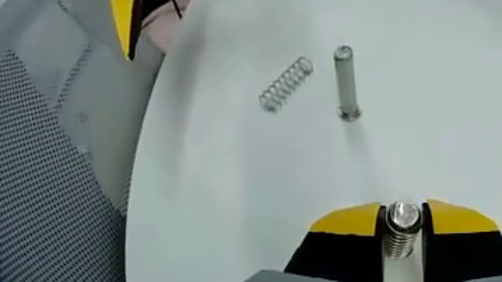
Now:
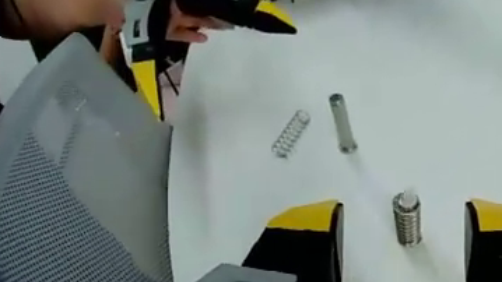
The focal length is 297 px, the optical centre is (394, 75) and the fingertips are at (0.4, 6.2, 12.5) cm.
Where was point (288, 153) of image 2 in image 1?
[278, 107]
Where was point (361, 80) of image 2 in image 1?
[379, 33]
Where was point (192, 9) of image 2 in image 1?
out of view
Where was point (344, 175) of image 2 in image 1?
[339, 145]
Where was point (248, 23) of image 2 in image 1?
out of view
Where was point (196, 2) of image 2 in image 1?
out of view
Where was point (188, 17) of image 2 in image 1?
out of view
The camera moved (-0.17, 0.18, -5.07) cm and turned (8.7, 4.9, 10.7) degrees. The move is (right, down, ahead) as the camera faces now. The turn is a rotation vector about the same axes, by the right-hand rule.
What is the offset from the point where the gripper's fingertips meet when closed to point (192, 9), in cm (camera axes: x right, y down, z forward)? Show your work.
Match in image 1: out of view, so can't triangulate
Depth ≈ 22.9 cm
Right of the camera ≈ -19.3 cm
Down from the camera ≈ -6.3 cm
From the fingertips = (right, down, depth) - fingertips = (-19.3, -6.3, 22.9) - (0.4, 6.2, 12.5) = (-19.7, -12.5, 10.4) cm
Would closing now pinch that exact spot? no
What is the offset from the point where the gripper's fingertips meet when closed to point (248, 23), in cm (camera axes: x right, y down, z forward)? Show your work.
Match in image 1: out of view, so can't triangulate
Depth ≈ 25.9 cm
Right of the camera ≈ -14.2 cm
Down from the camera ≈ -5.1 cm
From the fingertips = (right, down, depth) - fingertips = (-14.2, -5.1, 25.9) - (0.4, 6.2, 12.5) = (-14.6, -11.3, 13.4) cm
Would closing now pinch that exact spot? no
